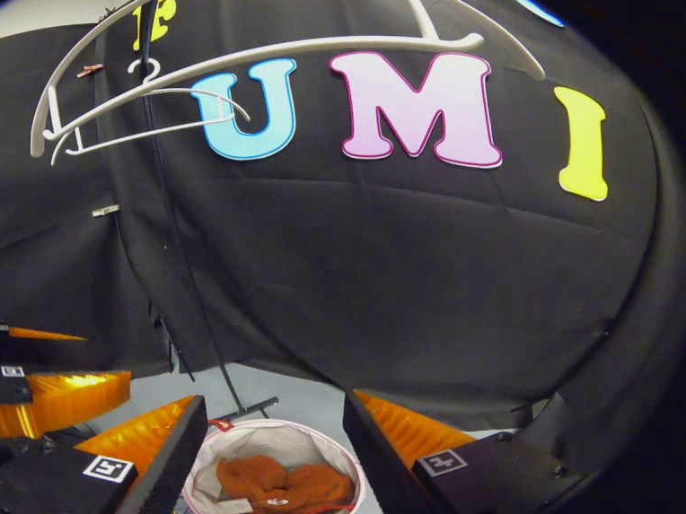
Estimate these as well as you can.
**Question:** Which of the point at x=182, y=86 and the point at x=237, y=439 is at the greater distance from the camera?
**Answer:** The point at x=182, y=86, it's more distant.

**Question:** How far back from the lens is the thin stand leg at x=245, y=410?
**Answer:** I'd estimate 793 mm.

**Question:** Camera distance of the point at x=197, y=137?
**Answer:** Roughly 658 mm from the viewpoint.

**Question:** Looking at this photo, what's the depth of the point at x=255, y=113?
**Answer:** The depth is 589 mm.

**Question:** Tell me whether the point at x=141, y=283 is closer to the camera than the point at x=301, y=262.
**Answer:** No.

